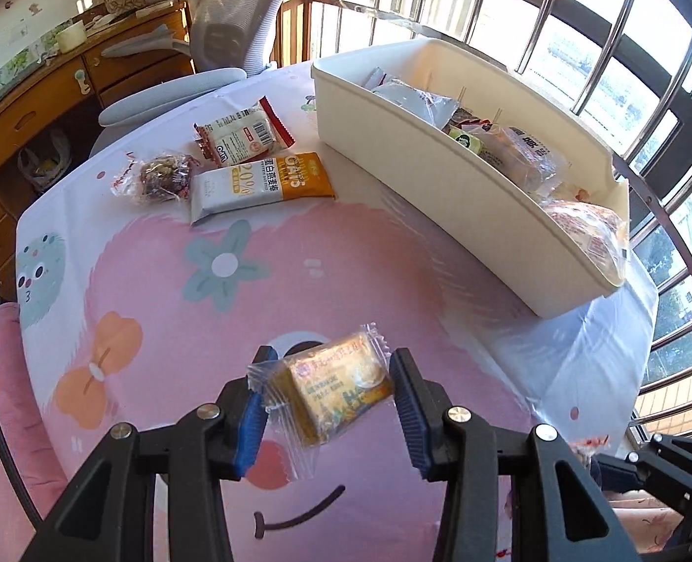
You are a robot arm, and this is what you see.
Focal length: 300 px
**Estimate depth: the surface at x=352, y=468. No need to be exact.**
17 centimeters

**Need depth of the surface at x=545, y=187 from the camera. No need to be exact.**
26 centimeters

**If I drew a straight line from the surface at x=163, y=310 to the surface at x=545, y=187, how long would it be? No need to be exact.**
37 centimeters

